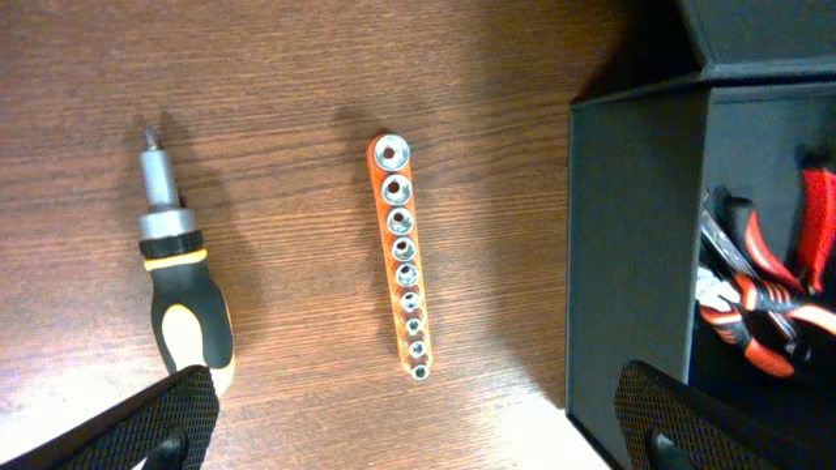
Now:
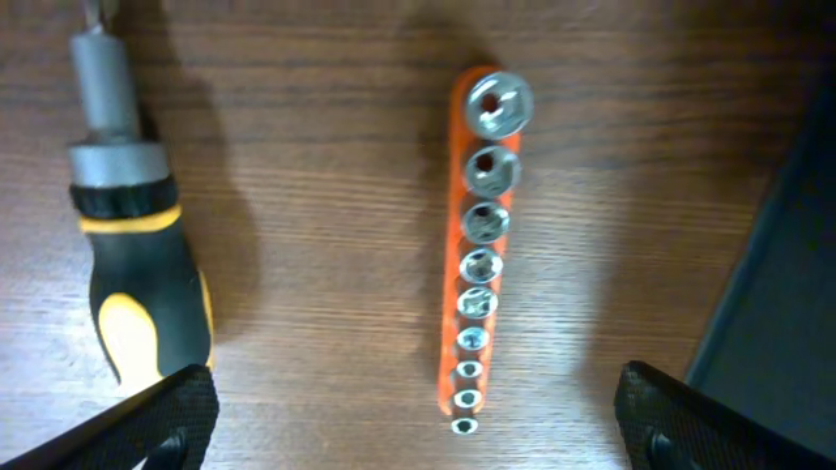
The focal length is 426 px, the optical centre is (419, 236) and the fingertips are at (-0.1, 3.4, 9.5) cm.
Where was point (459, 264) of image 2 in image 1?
[390, 251]
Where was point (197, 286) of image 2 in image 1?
[222, 301]
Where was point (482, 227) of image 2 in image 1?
[400, 226]
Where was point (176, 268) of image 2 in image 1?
[209, 287]
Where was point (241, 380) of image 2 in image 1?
[253, 383]
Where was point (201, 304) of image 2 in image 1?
[226, 315]
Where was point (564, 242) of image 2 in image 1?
[458, 233]
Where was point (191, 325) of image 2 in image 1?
[222, 327]
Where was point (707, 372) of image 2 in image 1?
[576, 306]
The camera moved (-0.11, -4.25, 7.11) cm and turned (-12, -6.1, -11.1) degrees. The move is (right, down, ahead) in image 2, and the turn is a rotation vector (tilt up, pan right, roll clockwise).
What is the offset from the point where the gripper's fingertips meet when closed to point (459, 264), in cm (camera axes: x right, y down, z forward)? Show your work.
In image 1: (390, 251)
Lens distortion: small
Without the rotation = (390, 251) rotated by (12, 6.1, 11.1) degrees = (442, 160)
Parallax in y = 160 - 264 = -104 px
Pixels from centre = 160 - 236 = -76 px
Depth = (focal length * move down - pixels from centre * move ahead) / parallax = (426 * (-4.25) - (-76) * 7.11) / (-104) = (-1810.5 - (-540.36)) / (-104) = -1270.14 / (-104) = 12.2 cm
Right of the camera = (x - centre x) * depth / focal length = (459 - 419) * 12.2 / 426 = 1.1 cm
Down from the camera = (y - centre y) * depth / focal length = (264 - 236) * 12.2 / 426 = 0.8 cm
Offset = (right, down, depth) - fingertips = (1.1, 0.8, 12.2) - (-0.1, 3.4, 9.5) = (1.2, -2.6, 2.7) cm
Would closing now pinch that exact spot? no
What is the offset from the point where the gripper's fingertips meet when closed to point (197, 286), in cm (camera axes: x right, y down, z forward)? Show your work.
In image 1: (222, 301)
Lens distortion: small
Without the rotation = (222, 301) rotated by (12, 6.1, 11.1) degrees = (275, 178)
Parallax in y = 178 - 286 = -108 px
Pixels from centre = 178 - 236 = -58 px
Depth = (focal length * move down - pixels from centre * move ahead) / parallax = (426 * (-4.25) - (-58) * 7.11) / (-108) = (-1810.5 - (-412.38)) / (-108) = -1398.12 / (-108) = 12.9 cm
Right of the camera = (x - centre x) * depth / focal length = (197 - 419) * 12.9 / 426 = -6.7 cm
Down from the camera = (y - centre y) * depth / focal length = (286 - 236) * 12.9 / 426 = 1.5 cm
Offset = (right, down, depth) - fingertips = (-6.7, 1.5, 12.9) - (-0.1, 3.4, 9.5) = (-6.6, -1.9, 3.4) cm
Would closing now pinch that exact spot? no
